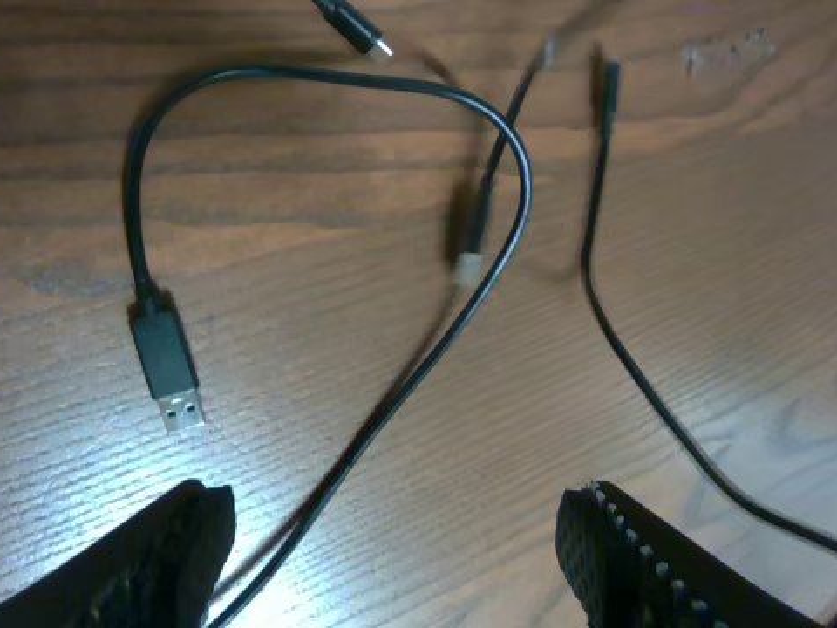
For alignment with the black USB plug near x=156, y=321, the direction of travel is left.
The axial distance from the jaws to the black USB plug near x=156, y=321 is 92 mm.
